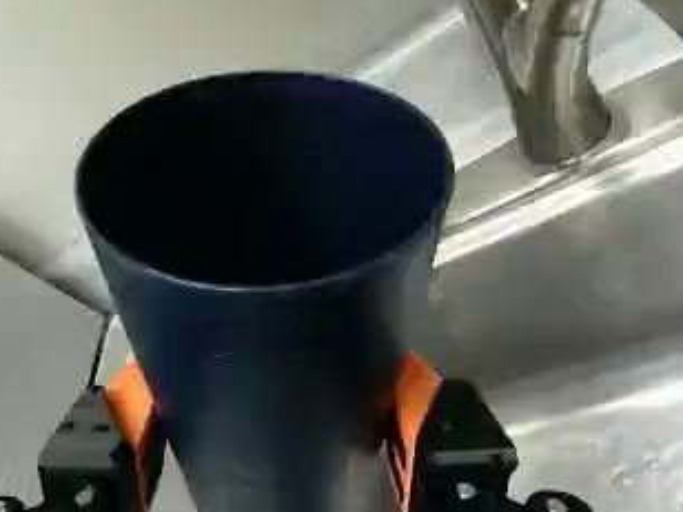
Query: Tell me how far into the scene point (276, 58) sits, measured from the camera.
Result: Roughly 17 in
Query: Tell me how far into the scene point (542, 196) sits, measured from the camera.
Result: Roughly 15 in
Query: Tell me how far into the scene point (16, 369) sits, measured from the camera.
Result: Roughly 18 in
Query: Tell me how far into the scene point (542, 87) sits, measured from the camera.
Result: Roughly 13 in
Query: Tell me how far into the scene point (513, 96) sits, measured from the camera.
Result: Roughly 14 in
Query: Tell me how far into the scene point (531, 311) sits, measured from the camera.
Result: Roughly 18 in
